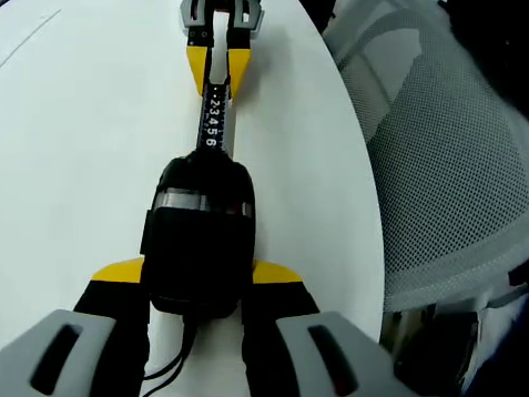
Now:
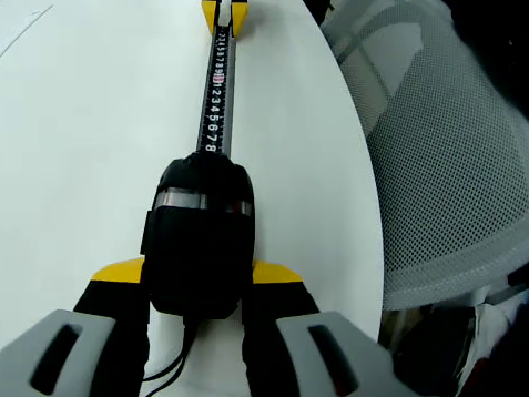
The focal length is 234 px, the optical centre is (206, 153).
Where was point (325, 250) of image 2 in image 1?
[325, 251]
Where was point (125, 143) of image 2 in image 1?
[129, 145]
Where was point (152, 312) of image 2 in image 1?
[152, 311]
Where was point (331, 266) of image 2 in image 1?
[331, 267]
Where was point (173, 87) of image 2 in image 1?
[177, 92]
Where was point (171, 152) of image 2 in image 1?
[171, 152]
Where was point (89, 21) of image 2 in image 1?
[95, 28]
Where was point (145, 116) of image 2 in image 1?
[149, 120]
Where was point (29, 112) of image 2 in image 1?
[35, 114]
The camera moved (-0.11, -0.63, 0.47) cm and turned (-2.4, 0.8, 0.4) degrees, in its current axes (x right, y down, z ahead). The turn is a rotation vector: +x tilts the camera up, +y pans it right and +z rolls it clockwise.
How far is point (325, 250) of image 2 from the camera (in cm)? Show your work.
Same point in image 1: (325, 251)
Lens distortion: too large to triangulate
Estimated depth: about 15.9 cm
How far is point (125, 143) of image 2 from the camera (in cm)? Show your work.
Same point in image 1: (129, 145)
Lens distortion: small
Corrected for the turn = (129, 145) rotated by (2.4, -0.8, -0.4) degrees = (125, 136)
Disparity in y = 136 - 143 = -7 px, too small to triangulate
Estimated depth: about 19.8 cm
